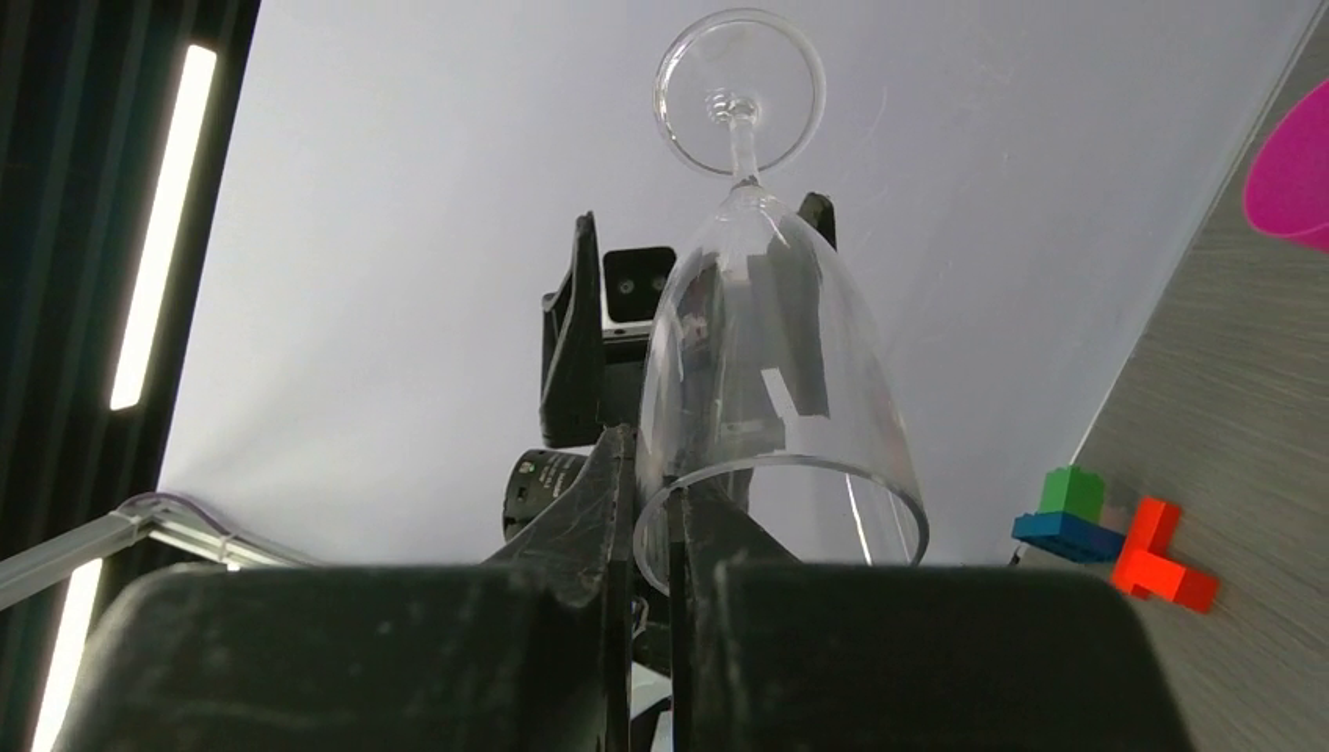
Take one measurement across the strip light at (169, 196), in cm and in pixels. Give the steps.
Physical span ≈ 118.3 cm
Edge pixels: (122, 408), (203, 48)
Span in the image = √((203 - 122)² + (408 - 48)²) = 369 px
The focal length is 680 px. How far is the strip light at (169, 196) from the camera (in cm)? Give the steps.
Distance from the camera = focal length × physical span / span in the image = 680 × 118.3 / 369 = 218.0 cm
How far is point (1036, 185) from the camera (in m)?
0.676
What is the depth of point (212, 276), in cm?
74.8
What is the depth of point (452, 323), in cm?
74.2
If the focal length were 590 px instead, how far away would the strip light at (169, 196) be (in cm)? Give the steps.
Distance from the camera = focal length × physical span / span in the image = 590 × 118.3 / 369 = 189.2 cm
